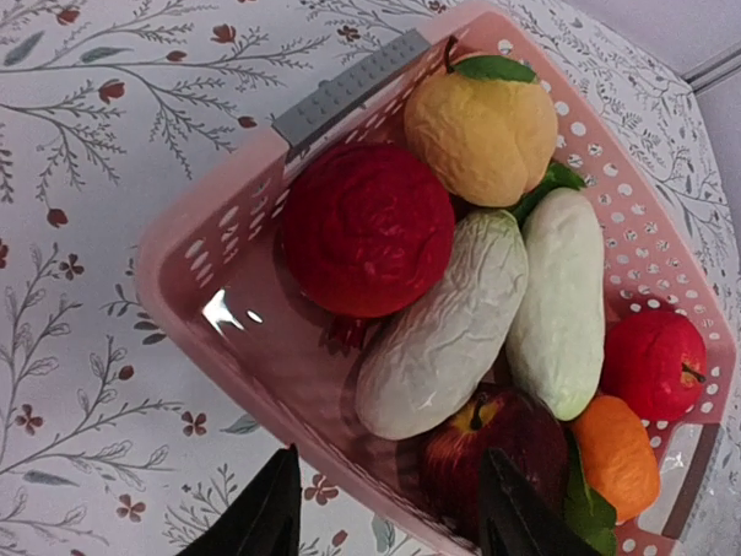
> Should a stitched panorama frame go on the right or left edge to reveal more space on the red apple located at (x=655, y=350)'s side of the gripper?
A: left B: right
B
> To separate the red apple from the gripper, is it good advice to move the red apple toward the camera image's left?
A: yes B: no
B
